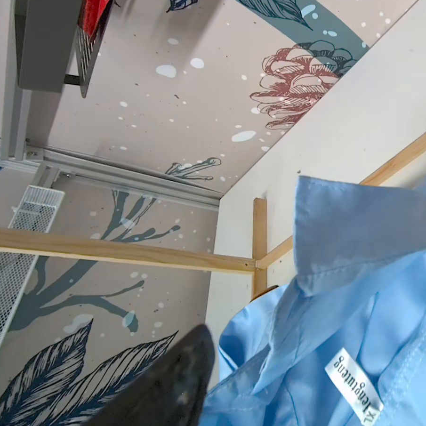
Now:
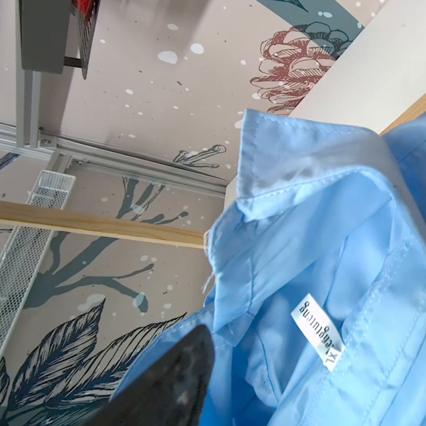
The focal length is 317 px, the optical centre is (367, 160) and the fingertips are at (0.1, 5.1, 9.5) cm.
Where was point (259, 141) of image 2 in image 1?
[311, 209]
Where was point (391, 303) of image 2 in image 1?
out of view
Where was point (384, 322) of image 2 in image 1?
out of view
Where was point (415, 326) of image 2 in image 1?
out of view
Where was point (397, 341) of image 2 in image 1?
out of view
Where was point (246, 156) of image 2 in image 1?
[299, 226]
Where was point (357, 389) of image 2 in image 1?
out of view
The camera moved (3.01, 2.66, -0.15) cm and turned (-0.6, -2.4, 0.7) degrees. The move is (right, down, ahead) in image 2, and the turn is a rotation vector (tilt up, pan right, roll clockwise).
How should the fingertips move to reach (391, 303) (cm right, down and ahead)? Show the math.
Match in image 1: out of view, so can't triangulate
Estimated depth ~ 15.7 cm
Right of the camera ~ 1.2 cm
Down from the camera ~ 6.7 cm
From the fingertips = (right, down, depth) - fingertips = (1.2, 6.7, 15.7) - (0.1, 5.1, 9.5) = (1.1, 1.6, 6.2) cm
Between the fingers? no
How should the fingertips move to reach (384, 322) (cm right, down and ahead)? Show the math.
Match in image 1: out of view, so can't triangulate
Estimated depth ~ 15.8 cm
Right of the camera ~ 0.8 cm
Down from the camera ~ 7.5 cm
From the fingertips = (right, down, depth) - fingertips = (0.8, 7.5, 15.8) - (0.1, 5.1, 9.5) = (0.7, 2.4, 6.3) cm
Between the fingers? no
